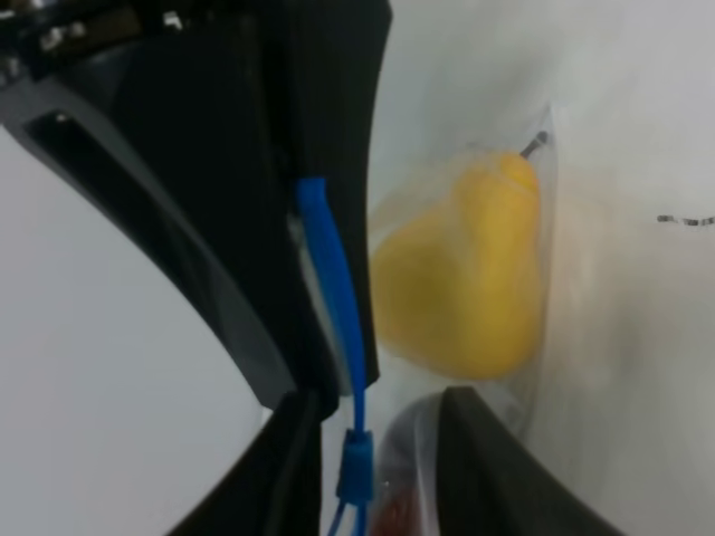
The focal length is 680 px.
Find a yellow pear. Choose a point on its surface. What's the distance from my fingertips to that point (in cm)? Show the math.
Where the fingertips would meet: pixel (382, 437), depth ≈ 12.4 cm
Yellow pear: pixel (455, 276), depth ≈ 21.6 cm
Forward = object depth - fingertip depth = 21.6 - 12.4 = 9.2 cm
Right of the fingertips ≈ 2.6 cm
Down from the fingertips ≈ -2.9 cm
Total distance = √(forward² + right² + down²) = √(9.2² + 2.6² + (-2.9)²) = 10.0 cm
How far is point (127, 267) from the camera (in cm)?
47.0
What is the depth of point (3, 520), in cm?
43.9
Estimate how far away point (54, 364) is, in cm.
45.2
